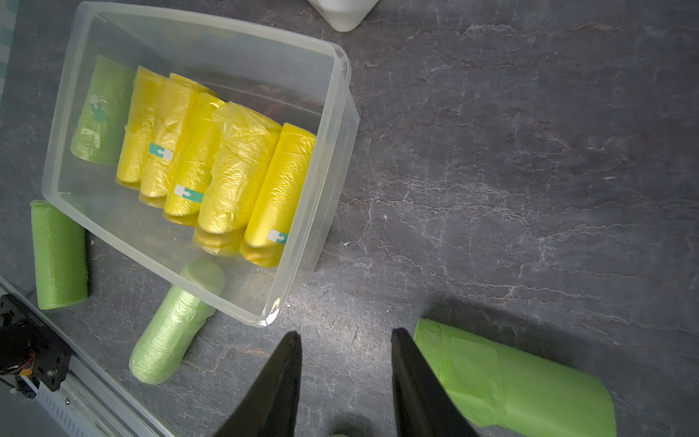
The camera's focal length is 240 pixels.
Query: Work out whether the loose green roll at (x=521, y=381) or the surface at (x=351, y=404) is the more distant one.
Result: surface at (x=351, y=404)
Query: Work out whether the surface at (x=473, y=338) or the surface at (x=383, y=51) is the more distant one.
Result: surface at (x=383, y=51)
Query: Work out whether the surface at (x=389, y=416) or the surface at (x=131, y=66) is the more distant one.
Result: surface at (x=131, y=66)
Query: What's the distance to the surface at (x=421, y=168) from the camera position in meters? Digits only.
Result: 0.233
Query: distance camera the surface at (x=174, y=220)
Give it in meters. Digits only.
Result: 0.257
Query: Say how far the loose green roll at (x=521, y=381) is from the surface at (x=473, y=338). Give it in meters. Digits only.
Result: 0.036
